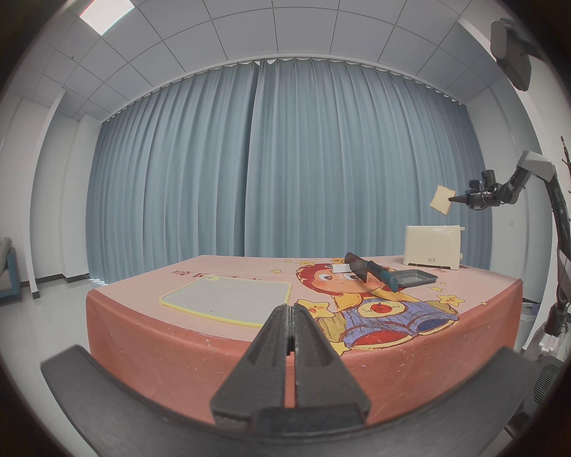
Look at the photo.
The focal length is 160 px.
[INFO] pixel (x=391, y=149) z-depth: 1.14 meters
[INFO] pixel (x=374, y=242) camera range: 1.18 meters
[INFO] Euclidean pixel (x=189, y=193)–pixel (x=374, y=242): 1.73 meters
